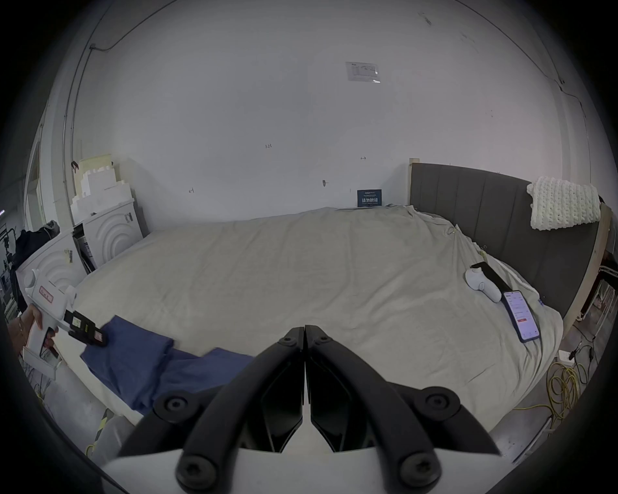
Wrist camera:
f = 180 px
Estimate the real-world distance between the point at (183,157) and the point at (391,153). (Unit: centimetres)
147.9
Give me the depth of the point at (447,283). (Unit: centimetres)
40.2
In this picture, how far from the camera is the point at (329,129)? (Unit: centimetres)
101.8
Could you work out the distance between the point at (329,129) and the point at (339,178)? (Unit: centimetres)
32.8
